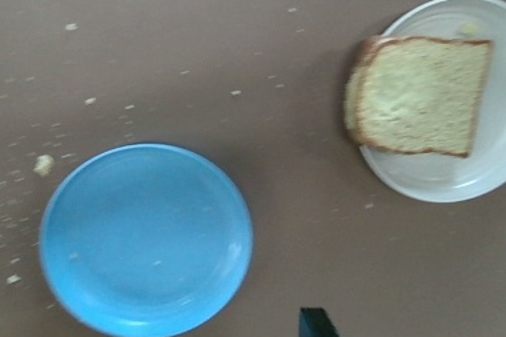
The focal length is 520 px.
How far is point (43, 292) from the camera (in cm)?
51.4
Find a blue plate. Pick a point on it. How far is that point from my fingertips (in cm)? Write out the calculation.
Where the fingertips would meet: pixel (149, 319), depth ≈ 16.4 cm
Blue plate: pixel (145, 231), depth ≈ 50.3 cm
Ahead = object depth − fingertip depth = 50.3 − 16.4 = 33.9 cm
Right of the fingertips ≈ -2.4 cm
Down from the fingertips ≈ 4.2 cm
Distance = √(ahead² + right² + down²) = √(33.9² + (-2.4)² + 4.2²) = 34.2 cm
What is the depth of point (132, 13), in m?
0.47
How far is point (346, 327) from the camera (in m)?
0.55
